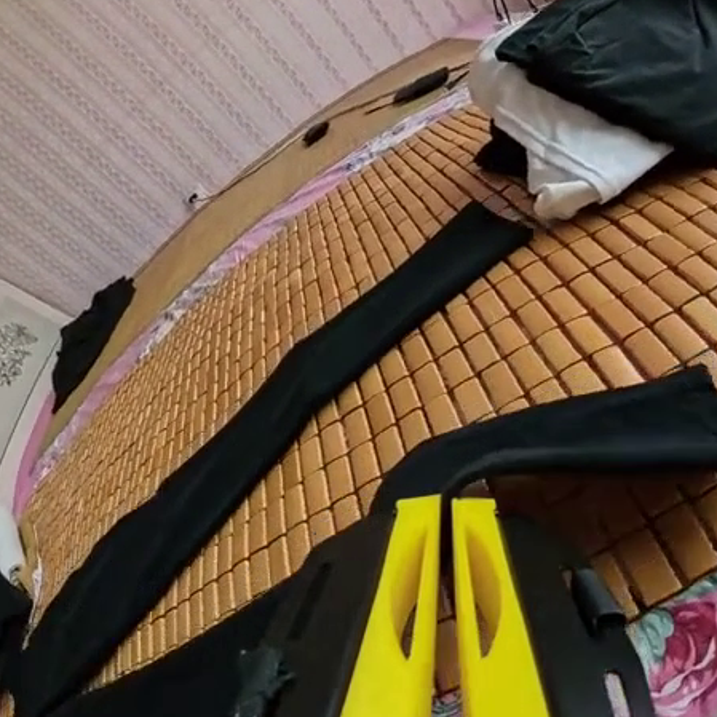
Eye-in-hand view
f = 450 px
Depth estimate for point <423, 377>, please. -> ~0.390 m.
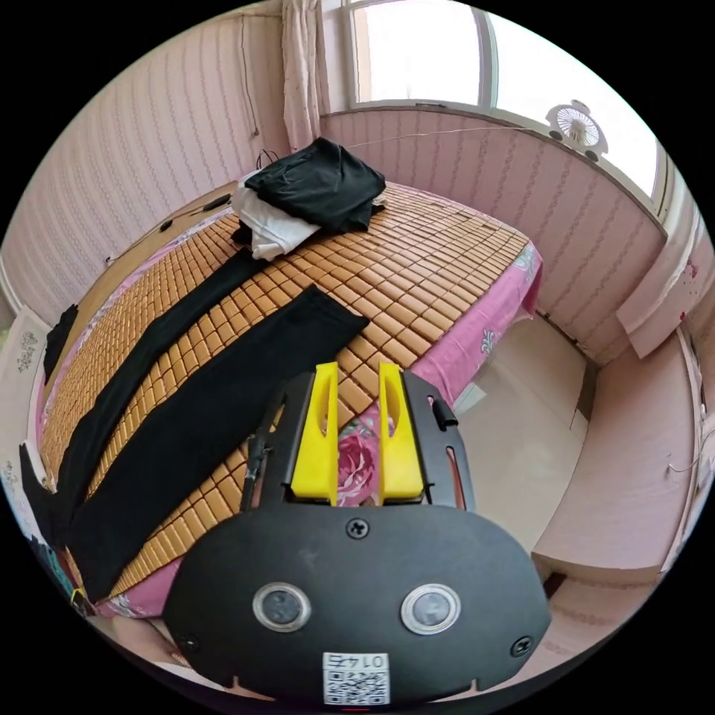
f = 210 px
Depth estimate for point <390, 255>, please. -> ~0.360 m.
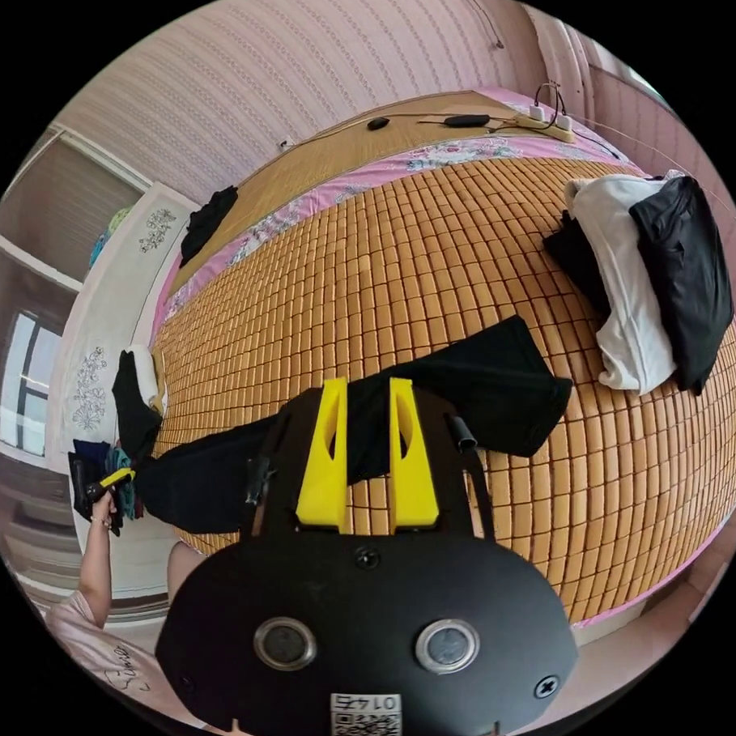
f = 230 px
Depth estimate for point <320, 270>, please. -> ~0.462 m.
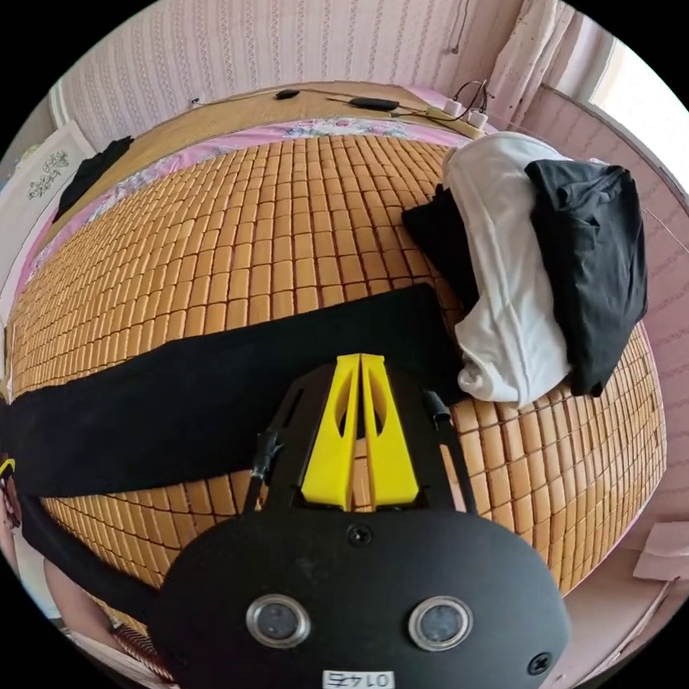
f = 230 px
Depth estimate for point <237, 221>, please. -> ~0.284 m.
